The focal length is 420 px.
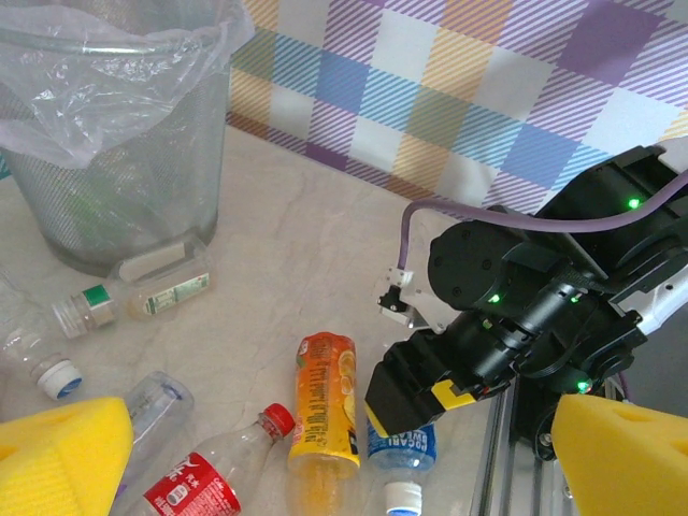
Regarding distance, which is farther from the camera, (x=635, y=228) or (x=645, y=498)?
(x=635, y=228)

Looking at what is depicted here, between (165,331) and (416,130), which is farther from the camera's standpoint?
(416,130)

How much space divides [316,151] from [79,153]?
21.29 inches

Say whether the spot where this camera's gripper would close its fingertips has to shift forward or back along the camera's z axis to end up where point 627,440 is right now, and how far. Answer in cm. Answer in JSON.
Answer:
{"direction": "back", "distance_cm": 2.2}

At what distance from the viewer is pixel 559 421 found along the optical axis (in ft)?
0.300

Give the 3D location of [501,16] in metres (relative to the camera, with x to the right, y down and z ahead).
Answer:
(0.227, -0.336, 0.578)

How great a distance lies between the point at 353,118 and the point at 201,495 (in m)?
0.634

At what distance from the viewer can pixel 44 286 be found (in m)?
0.473

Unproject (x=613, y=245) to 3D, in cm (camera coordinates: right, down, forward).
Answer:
(18.0, -0.9, 27.3)

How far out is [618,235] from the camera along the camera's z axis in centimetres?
27.2

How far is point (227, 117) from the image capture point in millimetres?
869

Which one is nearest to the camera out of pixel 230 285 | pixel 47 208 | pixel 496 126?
pixel 47 208

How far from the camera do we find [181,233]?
49.7cm

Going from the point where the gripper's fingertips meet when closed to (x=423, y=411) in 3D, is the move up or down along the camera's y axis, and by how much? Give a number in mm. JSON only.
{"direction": "down", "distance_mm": 79}

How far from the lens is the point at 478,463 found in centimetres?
42.6

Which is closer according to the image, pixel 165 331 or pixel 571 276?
pixel 571 276

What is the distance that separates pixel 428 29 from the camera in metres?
0.624

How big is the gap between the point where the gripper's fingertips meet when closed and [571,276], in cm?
24.5

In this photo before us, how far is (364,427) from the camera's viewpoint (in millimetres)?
429

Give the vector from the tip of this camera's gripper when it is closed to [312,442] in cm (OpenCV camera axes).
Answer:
(-2.2, 12.0, 26.3)

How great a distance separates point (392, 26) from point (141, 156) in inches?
17.73

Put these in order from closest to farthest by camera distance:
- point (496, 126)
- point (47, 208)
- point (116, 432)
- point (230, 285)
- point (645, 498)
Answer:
point (645, 498)
point (116, 432)
point (47, 208)
point (230, 285)
point (496, 126)

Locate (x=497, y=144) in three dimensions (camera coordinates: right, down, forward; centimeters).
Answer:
(26.0, -18.7, 68.6)

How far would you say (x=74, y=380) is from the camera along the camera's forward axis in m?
0.385

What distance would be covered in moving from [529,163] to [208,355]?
1.868 feet

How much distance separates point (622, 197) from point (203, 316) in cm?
41.6

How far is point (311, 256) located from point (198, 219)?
15.8cm
